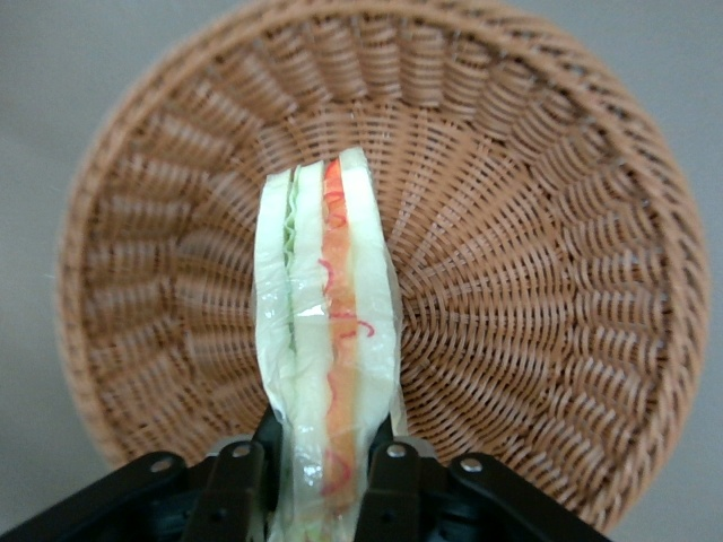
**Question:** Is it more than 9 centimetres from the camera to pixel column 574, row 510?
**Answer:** Yes.

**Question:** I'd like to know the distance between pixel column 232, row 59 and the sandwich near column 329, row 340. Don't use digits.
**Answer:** Thirteen centimetres.

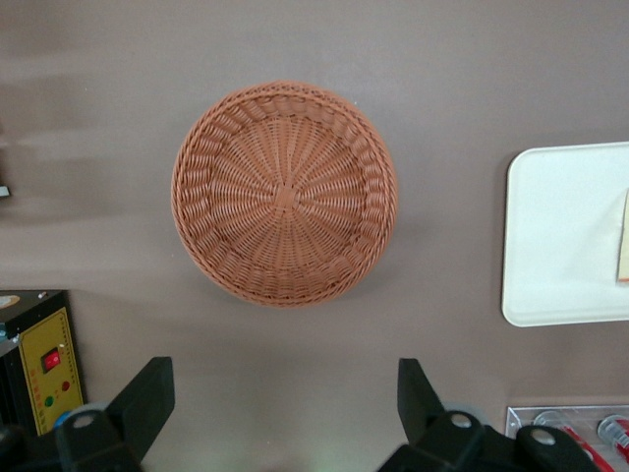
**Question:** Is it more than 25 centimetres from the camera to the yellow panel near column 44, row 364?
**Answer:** Yes.

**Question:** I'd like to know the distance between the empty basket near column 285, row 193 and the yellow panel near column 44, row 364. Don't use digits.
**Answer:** Forty-one centimetres.

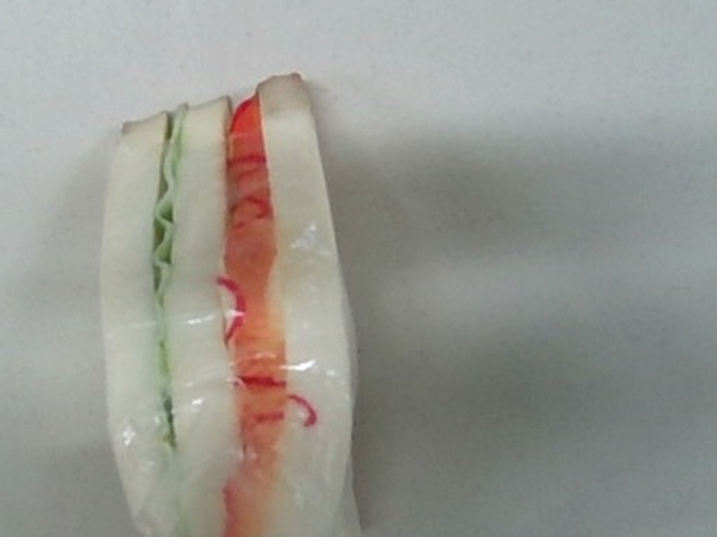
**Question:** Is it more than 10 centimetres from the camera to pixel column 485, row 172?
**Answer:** Yes.

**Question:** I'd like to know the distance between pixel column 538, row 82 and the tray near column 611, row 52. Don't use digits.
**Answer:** Two centimetres.

